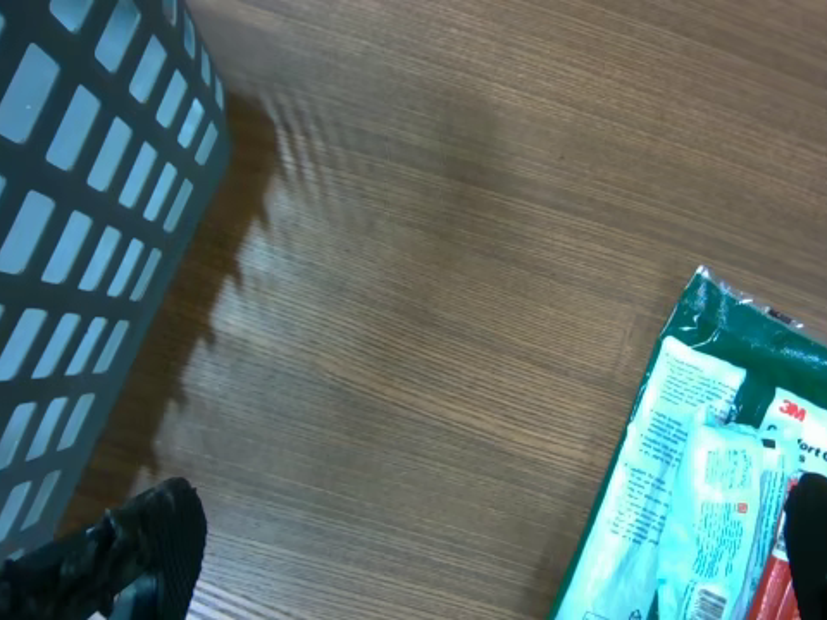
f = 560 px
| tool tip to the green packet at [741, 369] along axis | 20.6 centimetres |
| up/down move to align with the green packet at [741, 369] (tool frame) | 10.1 centimetres down |
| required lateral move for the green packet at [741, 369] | right |
